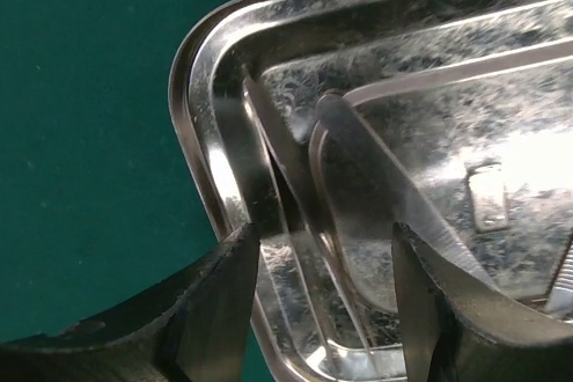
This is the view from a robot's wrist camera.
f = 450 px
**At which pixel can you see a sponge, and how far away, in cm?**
I can't find the sponge in this picture.

